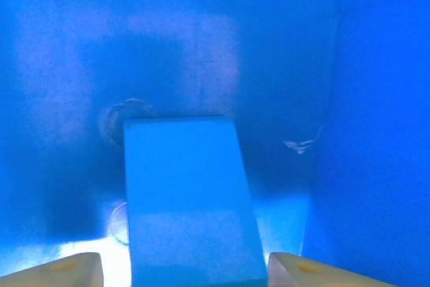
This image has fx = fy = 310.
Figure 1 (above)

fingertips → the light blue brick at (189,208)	27 mm
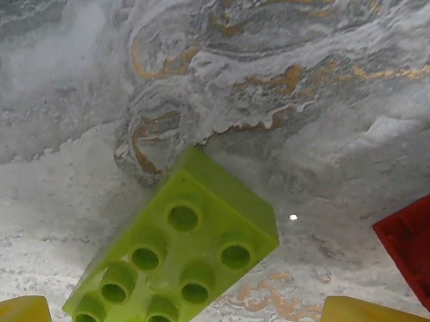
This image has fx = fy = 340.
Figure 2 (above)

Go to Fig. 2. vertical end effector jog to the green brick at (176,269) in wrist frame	13 mm up
